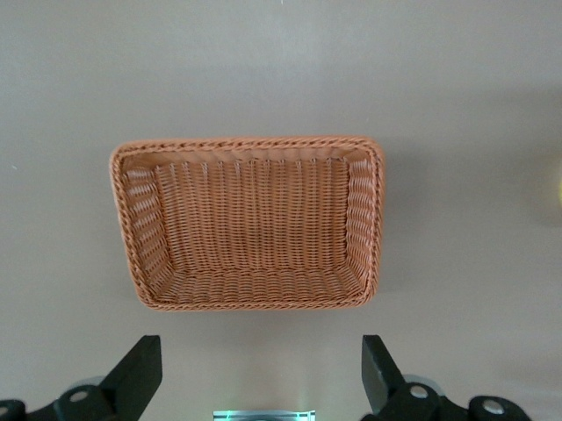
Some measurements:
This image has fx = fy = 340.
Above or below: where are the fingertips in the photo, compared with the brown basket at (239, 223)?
below
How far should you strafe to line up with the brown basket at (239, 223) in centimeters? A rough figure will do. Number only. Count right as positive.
-6
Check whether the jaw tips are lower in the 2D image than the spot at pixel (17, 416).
no
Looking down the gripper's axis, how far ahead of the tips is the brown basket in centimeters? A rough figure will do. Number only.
34
